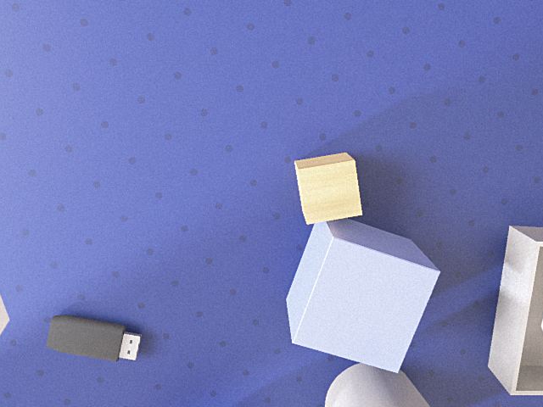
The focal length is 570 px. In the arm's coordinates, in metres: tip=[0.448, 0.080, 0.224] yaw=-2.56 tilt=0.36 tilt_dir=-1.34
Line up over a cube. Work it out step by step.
Cube: pixel (328, 187)
Spot straight below the gripper: (262, 156)
Error right in the picture ≈ 0.032 m
Error up in the picture ≈ -0.011 m
Picture right, in the arm's axes = (cos(yaw), sin(yaw)) = (cos(-2.56), sin(-2.56)) = (-0.836, -0.549)
Picture up, in the arm's axes = (-sin(yaw), cos(yaw)) = (0.549, -0.836)
Move = error right × picture right + error up × picture up = 0.032 × (-0.836, -0.549) + (-0.011) × (0.549, -0.836) = (-0.033, -0.008) m
New position = tip + move = (0.448, 0.080) + (-0.033, -0.008) = (0.415, 0.072) m
Distance to move = √((-0.033)² + (-0.008)²) = 0.034 m
Lined up to begin with (within 0.02 m)? 0.034 ≥ 0.02, so no
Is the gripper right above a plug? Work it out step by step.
Plug: pixel (92, 338)
Spot straight below the gripper: (262, 156)
Error right in the picture ≈ -0.091 m
Error up in the picture ≈ -0.095 m
Picture right, in the arm's axes = (cos(yaw), sin(yaw)) = (cos(-2.56), sin(-2.56)) = (-0.836, -0.549)
Picture up, in the arm's axes = (-sin(yaw), cos(yaw)) = (0.549, -0.836)
Move = error right × picture right + error up × picture up = -0.091 × (-0.836, -0.549) + (-0.095) × (0.549, -0.836) = (0.024, 0.129) m
New position = tip + move = (0.448, 0.080) + (0.024, 0.129) = (0.472, 0.209) m
Distance to move = √(0.024² + 0.129²) = 0.131 m
Lined up (within 0.02 m)? 0.131 ≥ 0.02, so no
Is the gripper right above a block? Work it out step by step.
Block: pixel (360, 293)
Spot straight below the gripper: (262, 156)
Error right in the picture ≈ 0.044 m
Error up in the picture ≈ -0.057 m
Picture right, in the arm's axes = (cos(yaw), sin(yaw)) = (cos(-2.56), sin(-2.56)) = (-0.836, -0.549)
Picture up, in the arm's axes = (-sin(yaw), cos(yaw)) = (0.549, -0.836)
Move = error right × picture right + error up × picture up = 0.044 × (-0.836, -0.549) + (-0.057) × (0.549, -0.836) = (-0.068, 0.023) m
New position = tip + move = (0.448, 0.080) + (-0.068, 0.023) = (0.380, 0.103) m
Distance to move = √((-0.068)² + 0.023²) = 0.072 m
Lined up (within 0.02 m)? 0.072 ≥ 0.02, so no
